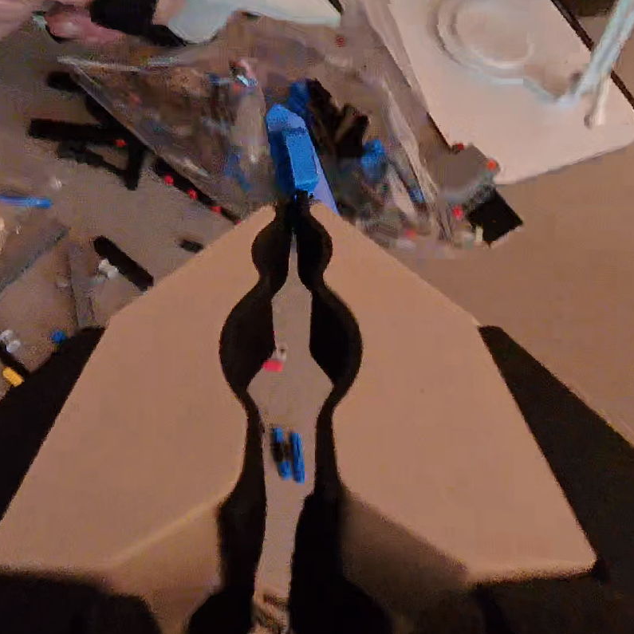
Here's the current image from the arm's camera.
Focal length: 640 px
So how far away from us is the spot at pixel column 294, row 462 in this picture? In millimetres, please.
317 mm
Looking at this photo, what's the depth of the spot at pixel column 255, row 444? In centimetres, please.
7.8 cm
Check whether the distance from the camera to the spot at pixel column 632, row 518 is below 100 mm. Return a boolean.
true
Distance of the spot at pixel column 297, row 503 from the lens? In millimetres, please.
315 mm
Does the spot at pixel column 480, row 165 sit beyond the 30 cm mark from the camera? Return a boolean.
true
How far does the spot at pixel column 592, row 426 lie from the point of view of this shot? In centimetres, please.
8.2 cm
